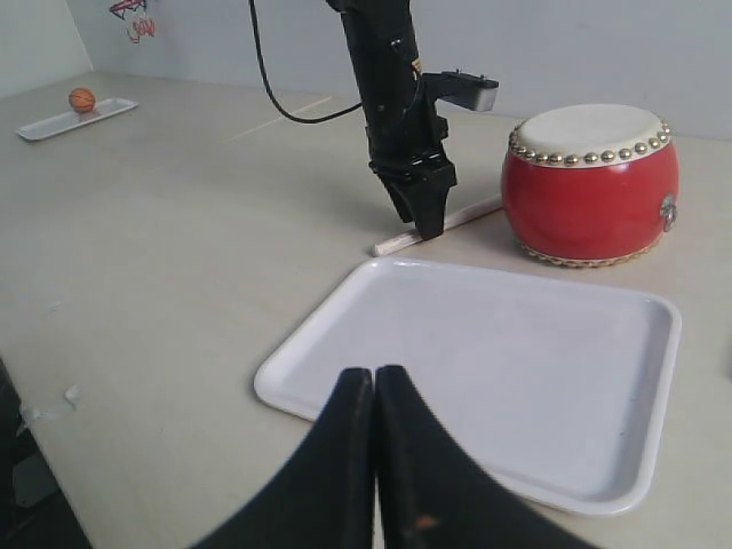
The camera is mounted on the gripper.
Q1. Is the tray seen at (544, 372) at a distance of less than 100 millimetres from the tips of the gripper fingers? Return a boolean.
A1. false

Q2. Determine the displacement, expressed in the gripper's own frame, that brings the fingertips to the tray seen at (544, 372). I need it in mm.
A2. Move the gripper 123 millimetres to the right, 137 millimetres down and 229 millimetres forward.

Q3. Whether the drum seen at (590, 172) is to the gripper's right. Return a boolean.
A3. true

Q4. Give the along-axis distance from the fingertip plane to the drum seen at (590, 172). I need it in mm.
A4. 318 millimetres along the approach axis.

